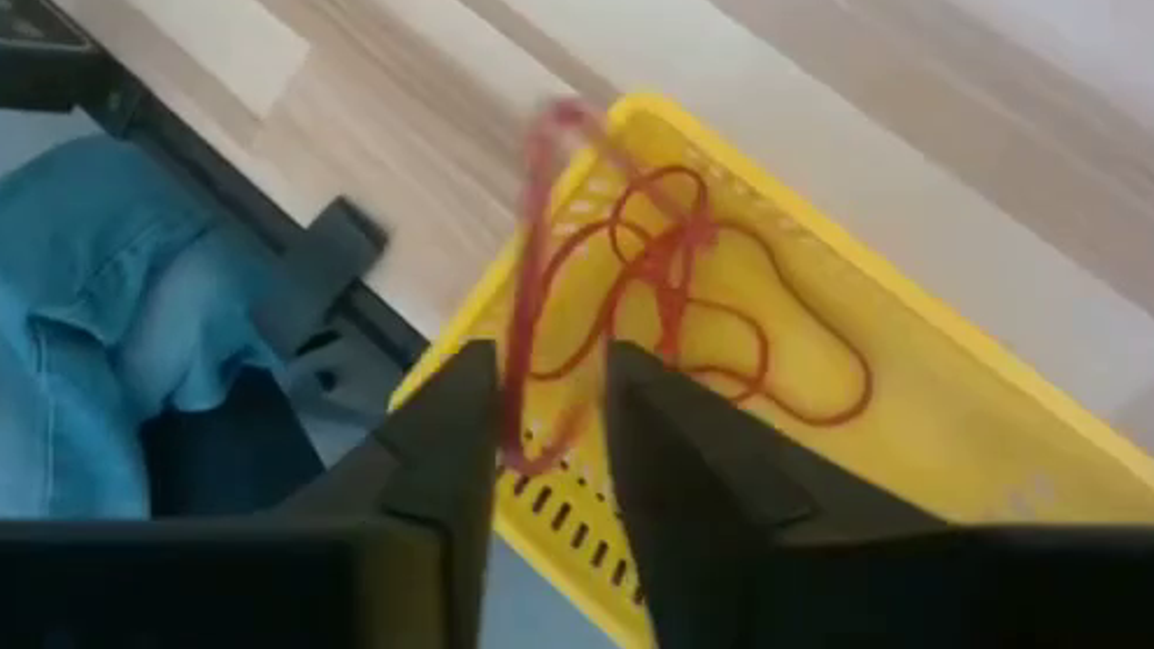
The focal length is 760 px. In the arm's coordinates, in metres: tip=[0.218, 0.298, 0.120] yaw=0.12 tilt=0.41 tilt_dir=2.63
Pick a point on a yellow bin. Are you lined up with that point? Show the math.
Yellow bin: pixel (971, 438)
Going straight down, the gripper lands at: (657, 249)
Offset right in the picture ≈ 0.088 m
Offset up in the picture ≈ -0.049 m
Picture right, in the arm's axes = (cos(yaw), sin(yaw)) = (cos(0.12), sin(0.12)) = (0.993, 0.120)
Picture up, in the arm's axes = (-sin(yaw), cos(yaw)) = (-0.120, 0.993)
Move = offset right * picture right + offset up * picture up = 0.088 * (0.993, 0.120) + (-0.049) * (-0.120, 0.993) = (0.093, -0.038) m
Target = tip + move = (0.218, 0.298) + (0.093, -0.038) = (0.311, 0.260) m
Distance to move = sqrt(0.093^2 + (-0.038)^2) = 0.100 m
Lined up (within 0.02 m)? 0.100 >= 0.02, so no
